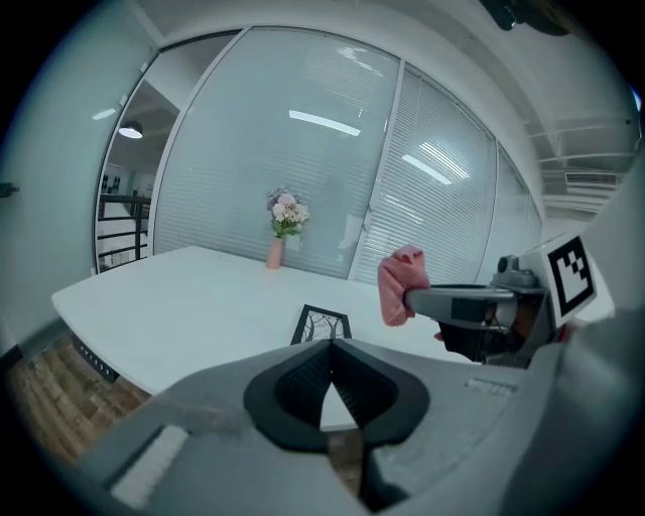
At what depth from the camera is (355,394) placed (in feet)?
0.252

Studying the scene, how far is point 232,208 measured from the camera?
0.603m

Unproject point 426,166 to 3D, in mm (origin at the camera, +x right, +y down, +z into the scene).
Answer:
(567, -517, 674)

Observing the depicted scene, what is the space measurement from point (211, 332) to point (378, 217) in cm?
74.2

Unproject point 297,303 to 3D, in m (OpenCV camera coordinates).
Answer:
(-0.070, 0.115, 0.384)

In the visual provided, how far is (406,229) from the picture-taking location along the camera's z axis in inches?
28.74

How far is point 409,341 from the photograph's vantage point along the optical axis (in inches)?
13.21

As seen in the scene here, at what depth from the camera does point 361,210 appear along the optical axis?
685 mm

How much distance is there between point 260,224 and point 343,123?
623 millimetres

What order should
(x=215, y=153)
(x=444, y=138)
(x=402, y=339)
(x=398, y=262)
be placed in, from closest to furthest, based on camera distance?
(x=398, y=262)
(x=402, y=339)
(x=215, y=153)
(x=444, y=138)

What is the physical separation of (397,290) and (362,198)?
620 millimetres

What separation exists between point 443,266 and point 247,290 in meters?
1.054

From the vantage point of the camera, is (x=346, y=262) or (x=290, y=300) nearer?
(x=290, y=300)

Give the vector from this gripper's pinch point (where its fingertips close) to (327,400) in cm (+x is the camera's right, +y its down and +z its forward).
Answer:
(-0.5, 13.2, 4.8)

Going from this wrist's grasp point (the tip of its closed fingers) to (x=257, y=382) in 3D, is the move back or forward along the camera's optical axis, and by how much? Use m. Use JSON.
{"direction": "back", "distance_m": 0.062}

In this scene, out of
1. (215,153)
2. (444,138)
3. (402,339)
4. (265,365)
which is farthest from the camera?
(444,138)

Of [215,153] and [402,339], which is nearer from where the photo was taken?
[402,339]

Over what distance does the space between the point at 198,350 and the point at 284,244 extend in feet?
1.799

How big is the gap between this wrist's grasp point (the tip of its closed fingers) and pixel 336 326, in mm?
226

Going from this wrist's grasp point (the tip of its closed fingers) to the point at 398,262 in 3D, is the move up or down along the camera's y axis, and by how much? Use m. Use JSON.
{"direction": "up", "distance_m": 0.050}

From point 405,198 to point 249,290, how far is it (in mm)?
800

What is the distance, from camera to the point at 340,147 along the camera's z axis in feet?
1.996

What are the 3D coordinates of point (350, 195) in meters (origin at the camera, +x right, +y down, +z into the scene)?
(0.118, -0.299, 0.663)

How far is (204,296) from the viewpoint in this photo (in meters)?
0.279

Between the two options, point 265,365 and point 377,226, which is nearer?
point 265,365

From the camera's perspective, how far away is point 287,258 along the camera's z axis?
68.7cm

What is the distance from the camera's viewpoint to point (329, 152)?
60.8cm
